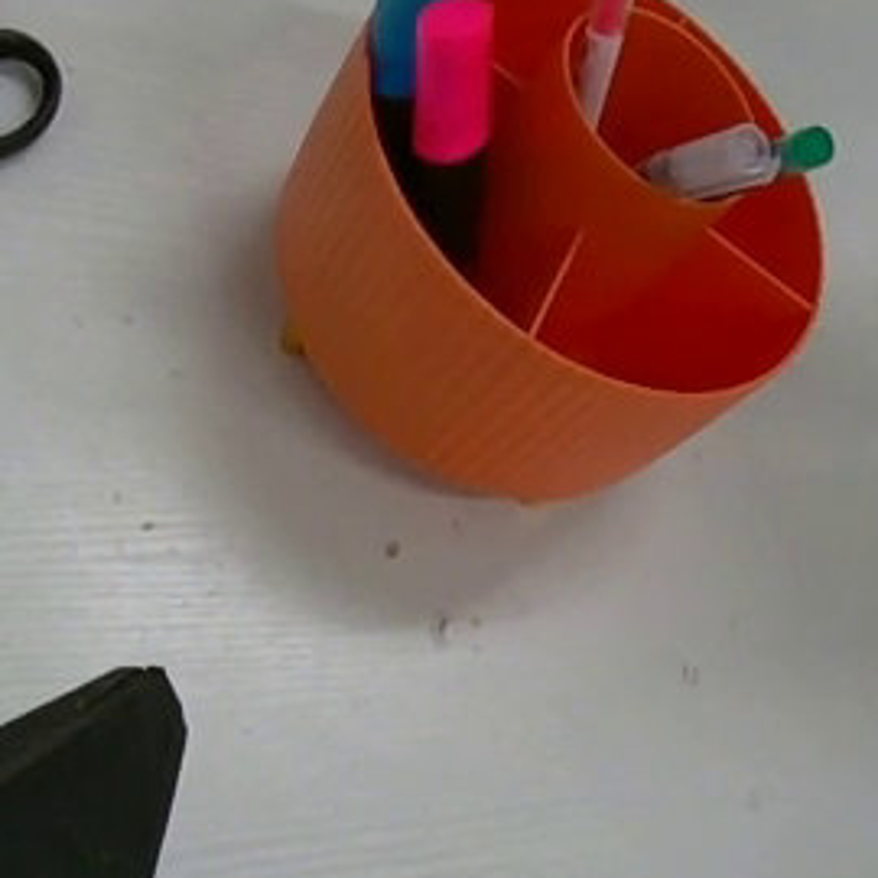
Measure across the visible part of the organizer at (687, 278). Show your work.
Physical span ≈ 14.3 cm
Opposite edges: (352, 414), (720, 46)
Span in pixels = √((720 − 352)² + (414 − 46)²) = 520 px
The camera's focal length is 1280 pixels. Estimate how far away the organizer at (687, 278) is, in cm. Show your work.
Depth = focal length × physical span ÷ span in pixels = 1280 × 14.3 ÷ 520 = 35.2 cm
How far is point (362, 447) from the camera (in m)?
0.385
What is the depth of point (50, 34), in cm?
37.7
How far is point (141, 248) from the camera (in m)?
0.369
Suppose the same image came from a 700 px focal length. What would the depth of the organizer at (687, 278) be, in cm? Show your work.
Depth = focal length × physical span ÷ span in pixels = 700 × 14.3 ÷ 520 = 19.2 cm
